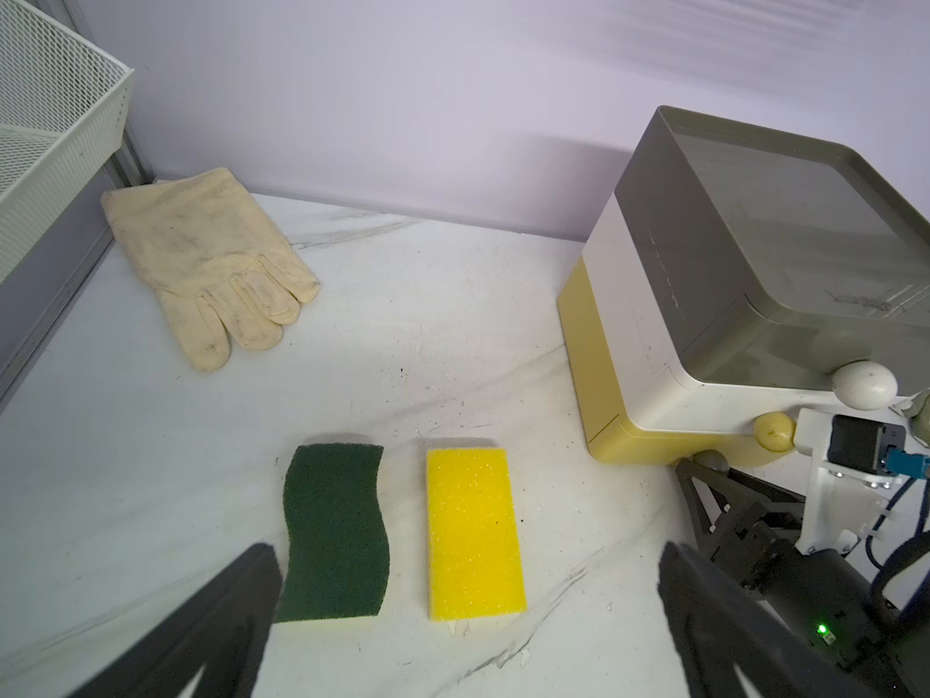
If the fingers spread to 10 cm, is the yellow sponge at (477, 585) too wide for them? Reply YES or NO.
NO.
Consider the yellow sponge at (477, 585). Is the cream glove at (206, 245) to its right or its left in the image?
Left.
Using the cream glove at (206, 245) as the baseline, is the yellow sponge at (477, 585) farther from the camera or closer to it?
Closer.
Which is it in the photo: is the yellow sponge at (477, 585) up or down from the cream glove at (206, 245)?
Down.
